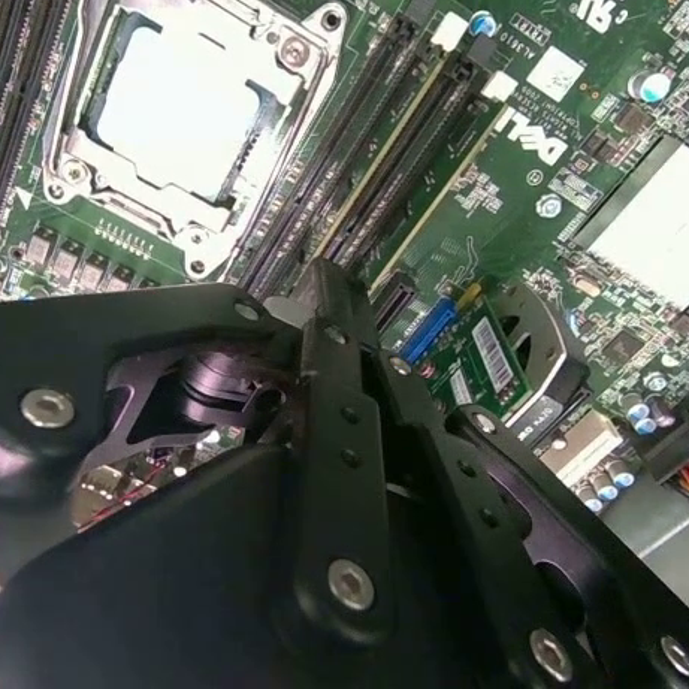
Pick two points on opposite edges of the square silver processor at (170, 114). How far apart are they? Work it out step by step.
Physical size ≈ 7.6 cm
Opposite edges: (61, 85), (292, 147)
Size in the image = √((292 - 61)² + (147 - 85)²) = 239 px
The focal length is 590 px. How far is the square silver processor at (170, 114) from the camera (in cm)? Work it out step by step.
Distance = focal length × physical size / size in the image = 590 × 7.6 / 239 = 18.8 cm
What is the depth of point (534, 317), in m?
0.172
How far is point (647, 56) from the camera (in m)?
0.174
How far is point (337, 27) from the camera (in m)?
0.176
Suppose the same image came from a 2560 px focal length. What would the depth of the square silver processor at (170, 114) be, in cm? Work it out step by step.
Distance = focal length × physical size / size in the image = 2560 × 7.6 / 239 = 81.4 cm
